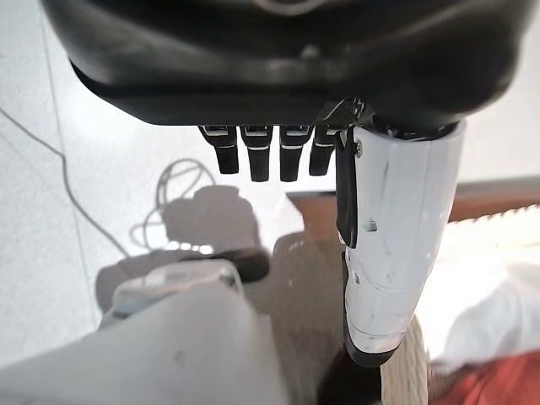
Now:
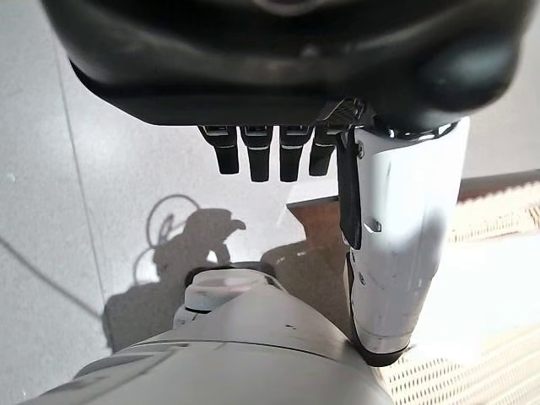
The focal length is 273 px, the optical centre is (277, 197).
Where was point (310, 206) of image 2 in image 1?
[310, 196]
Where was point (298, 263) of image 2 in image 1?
[294, 255]
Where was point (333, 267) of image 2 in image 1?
[330, 261]
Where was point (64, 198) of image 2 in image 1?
[47, 177]
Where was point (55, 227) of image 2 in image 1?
[37, 207]
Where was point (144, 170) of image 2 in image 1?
[134, 150]
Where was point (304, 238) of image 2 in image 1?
[302, 228]
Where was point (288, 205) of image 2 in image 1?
[287, 193]
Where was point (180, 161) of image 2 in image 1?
[172, 142]
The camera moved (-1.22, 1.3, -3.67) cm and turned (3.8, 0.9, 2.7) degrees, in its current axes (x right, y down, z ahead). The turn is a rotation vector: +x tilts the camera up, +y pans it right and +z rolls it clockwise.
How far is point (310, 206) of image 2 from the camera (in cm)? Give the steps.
Same point in image 1: (310, 196)
Lens distortion: small
Corrected for the turn = (310, 196) rotated by (-3.8, -0.9, -2.7) degrees = (306, 213)
Parallax in y = 213 − 206 = 7 px, too small to triangulate
Depth ≈ 62.9 cm
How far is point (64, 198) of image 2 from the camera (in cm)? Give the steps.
Same point in image 1: (47, 177)
Lens distortion: small
Corrected for the turn = (47, 177) rotated by (-3.8, -0.9, -2.7) degrees = (40, 206)
Parallax in x = 40 − 64 = -24 px
Pixels from centre = 40 − 277 = -237 px
Depth = (focal length × move right − pixels from centre × move ahead) ÷ parallax = (273 × (-1.22) − (-237) × (-3.67)) ÷ (-24) = (-333.06 − 869.79) ÷ (-24) = -1202.85 ÷ (-24) = 50.1 cm
